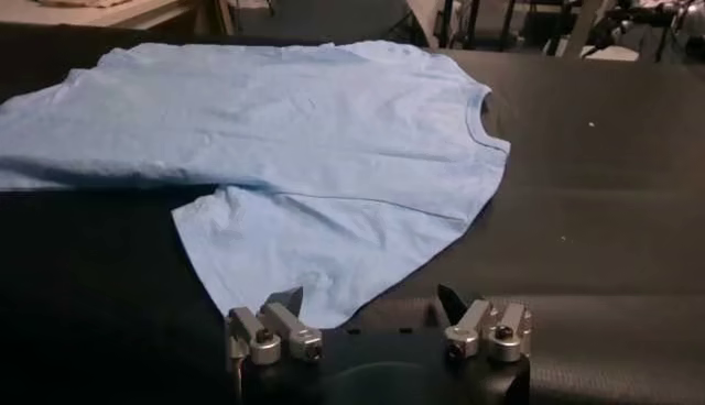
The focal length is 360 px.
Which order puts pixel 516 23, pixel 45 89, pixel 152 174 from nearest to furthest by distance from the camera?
1. pixel 152 174
2. pixel 45 89
3. pixel 516 23

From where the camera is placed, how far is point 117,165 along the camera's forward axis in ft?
1.06

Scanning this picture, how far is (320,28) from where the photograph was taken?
363.7 centimetres

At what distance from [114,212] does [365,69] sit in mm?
362

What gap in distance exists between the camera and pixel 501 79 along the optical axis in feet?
1.69

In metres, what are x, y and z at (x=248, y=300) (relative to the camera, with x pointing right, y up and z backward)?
(-0.069, -0.060, -0.235)

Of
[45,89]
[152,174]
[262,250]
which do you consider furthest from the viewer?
[45,89]

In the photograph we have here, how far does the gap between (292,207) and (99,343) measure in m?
0.16

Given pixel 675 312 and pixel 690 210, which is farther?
pixel 690 210

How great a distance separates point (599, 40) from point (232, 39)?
1.76m

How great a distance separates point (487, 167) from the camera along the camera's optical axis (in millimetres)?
343

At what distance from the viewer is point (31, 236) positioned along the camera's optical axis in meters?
0.28

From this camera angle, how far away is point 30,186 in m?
0.32

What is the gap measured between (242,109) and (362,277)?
10.66 inches

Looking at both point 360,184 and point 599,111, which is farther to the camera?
point 599,111

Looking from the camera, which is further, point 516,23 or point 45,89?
point 516,23

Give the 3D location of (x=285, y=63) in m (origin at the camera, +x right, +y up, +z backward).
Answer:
(-0.099, 0.209, -0.523)

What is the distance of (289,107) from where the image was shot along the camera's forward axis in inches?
16.71

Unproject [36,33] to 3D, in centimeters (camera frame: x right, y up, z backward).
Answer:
(-57.9, 31.8, -65.7)

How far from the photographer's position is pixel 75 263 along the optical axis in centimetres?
26.0

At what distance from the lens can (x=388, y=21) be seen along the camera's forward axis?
3834 mm

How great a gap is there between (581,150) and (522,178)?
94mm

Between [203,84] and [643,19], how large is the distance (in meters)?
1.48
